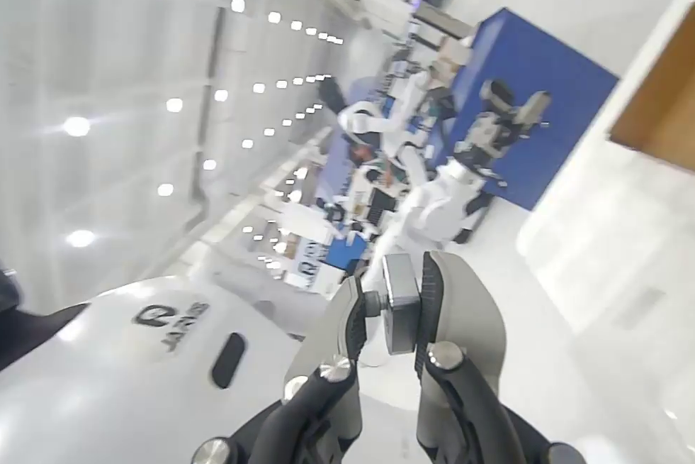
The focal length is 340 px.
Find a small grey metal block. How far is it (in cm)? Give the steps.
Location: (401, 311)
Endpoints: (401, 253), (401, 353)
Apparent span = 353 - 253 = 100 px
Physical span ≈ 3.8 cm
Distance from the camera = focal length * physical span / apparent span = 340 * 3.8 / 100 = 12.9 cm
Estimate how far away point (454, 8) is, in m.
5.340
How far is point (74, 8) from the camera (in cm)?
251.0
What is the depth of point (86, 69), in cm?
285.7
